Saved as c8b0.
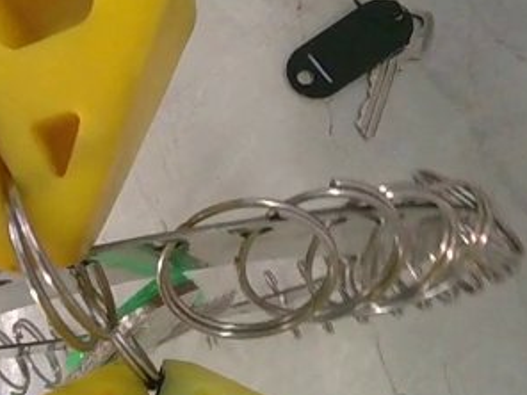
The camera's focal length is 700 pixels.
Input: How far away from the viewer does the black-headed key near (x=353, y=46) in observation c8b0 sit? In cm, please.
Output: 25.5 centimeters.
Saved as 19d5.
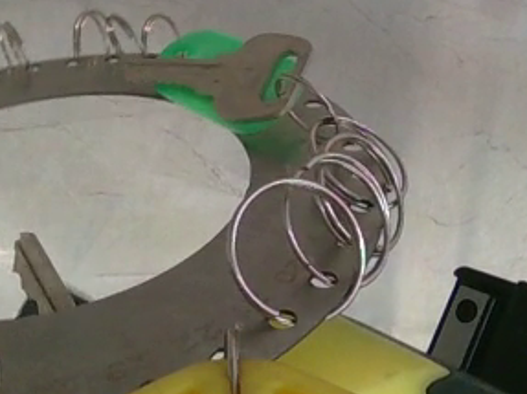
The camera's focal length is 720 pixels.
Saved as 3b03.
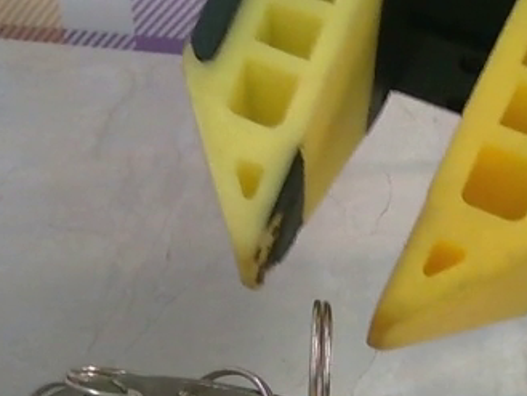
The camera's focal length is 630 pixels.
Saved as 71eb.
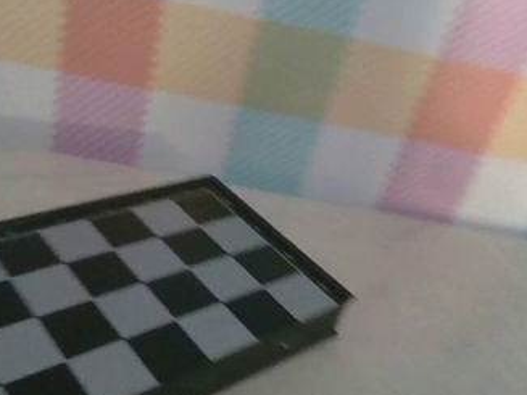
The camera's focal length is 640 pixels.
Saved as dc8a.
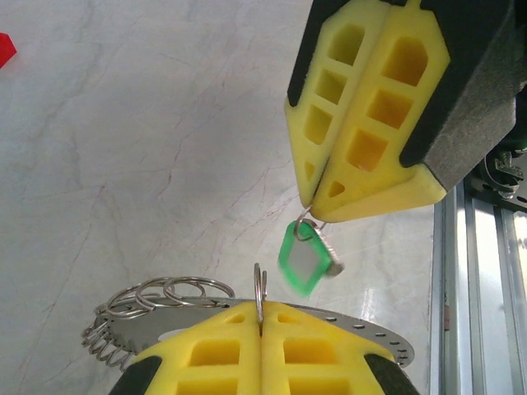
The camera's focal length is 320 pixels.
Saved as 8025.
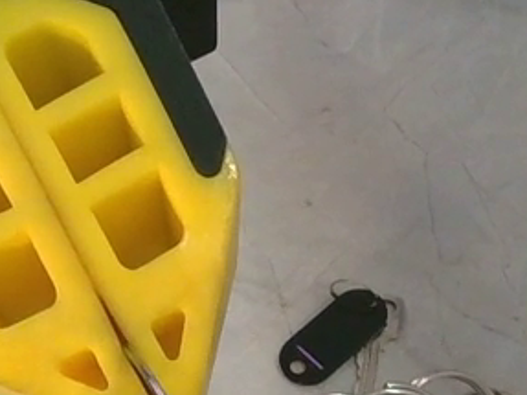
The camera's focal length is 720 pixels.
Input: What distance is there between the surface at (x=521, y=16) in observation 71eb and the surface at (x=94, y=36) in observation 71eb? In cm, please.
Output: 39.5 centimeters.
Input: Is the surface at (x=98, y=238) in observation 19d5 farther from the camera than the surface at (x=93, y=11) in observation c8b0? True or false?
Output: True.
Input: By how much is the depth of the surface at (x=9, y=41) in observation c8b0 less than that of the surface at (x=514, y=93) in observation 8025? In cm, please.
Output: 30.1 centimeters.
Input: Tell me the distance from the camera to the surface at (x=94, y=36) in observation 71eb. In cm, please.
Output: 58.3 centimeters.
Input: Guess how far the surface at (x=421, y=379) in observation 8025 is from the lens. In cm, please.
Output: 26.7 centimeters.
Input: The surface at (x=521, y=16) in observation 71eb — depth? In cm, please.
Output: 61.0 centimeters.
